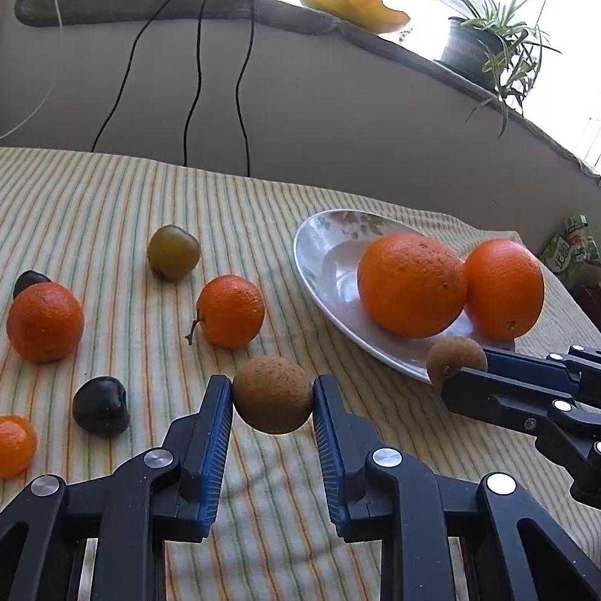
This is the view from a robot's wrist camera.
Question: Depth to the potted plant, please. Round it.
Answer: About 43 centimeters

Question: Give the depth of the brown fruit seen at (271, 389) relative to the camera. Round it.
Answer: About 11 centimeters

